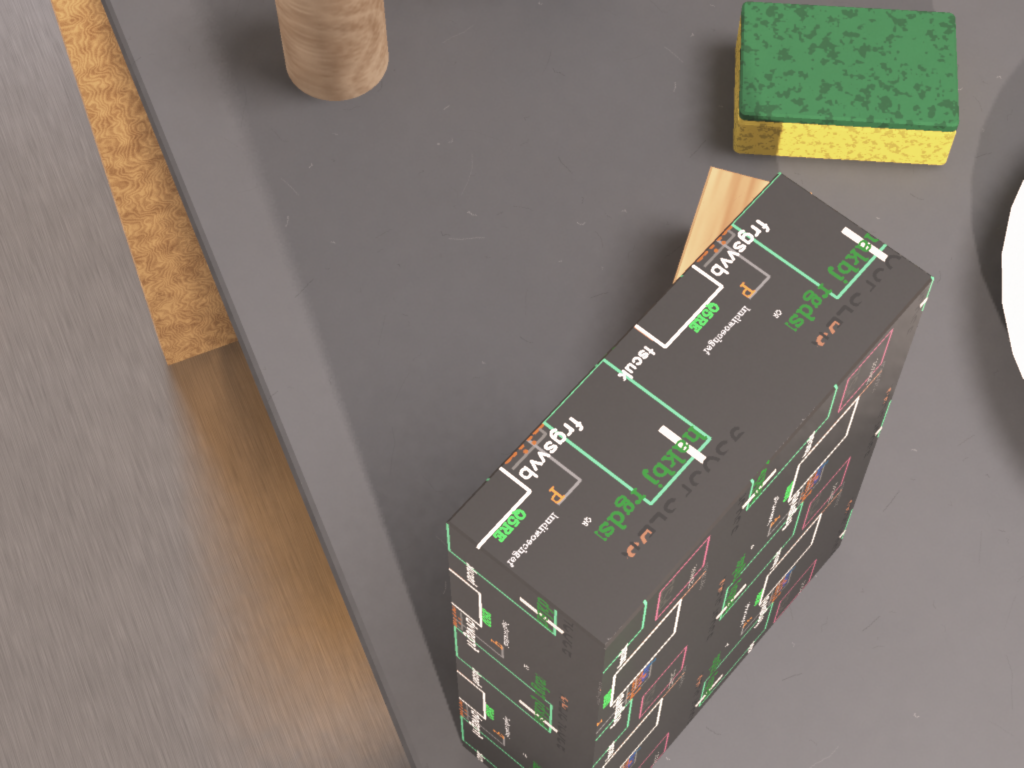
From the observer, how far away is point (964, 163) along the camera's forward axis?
88.7cm

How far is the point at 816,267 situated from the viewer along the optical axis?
62.3 cm

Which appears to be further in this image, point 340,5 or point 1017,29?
point 1017,29

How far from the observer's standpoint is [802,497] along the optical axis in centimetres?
67.1

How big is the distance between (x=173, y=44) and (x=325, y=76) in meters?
0.079

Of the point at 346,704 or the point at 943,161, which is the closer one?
the point at 943,161

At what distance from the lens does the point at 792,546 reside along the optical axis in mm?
714

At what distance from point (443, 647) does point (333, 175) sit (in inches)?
8.66

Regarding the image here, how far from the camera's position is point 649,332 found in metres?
0.613

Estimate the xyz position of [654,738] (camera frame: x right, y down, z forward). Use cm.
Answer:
(5.0, 12.5, 72.7)

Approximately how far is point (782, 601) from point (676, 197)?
196mm

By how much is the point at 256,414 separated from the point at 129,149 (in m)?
0.315

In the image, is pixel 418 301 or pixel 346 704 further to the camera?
pixel 346 704

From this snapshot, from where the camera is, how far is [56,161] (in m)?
1.800

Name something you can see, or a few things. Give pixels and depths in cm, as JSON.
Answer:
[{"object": "sponge", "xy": [845, 83], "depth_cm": 86.8}]

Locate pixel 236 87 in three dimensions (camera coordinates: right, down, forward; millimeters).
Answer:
(-121, -130, 906)

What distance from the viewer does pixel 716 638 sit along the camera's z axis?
0.704 metres

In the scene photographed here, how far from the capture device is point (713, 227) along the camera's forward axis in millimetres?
815
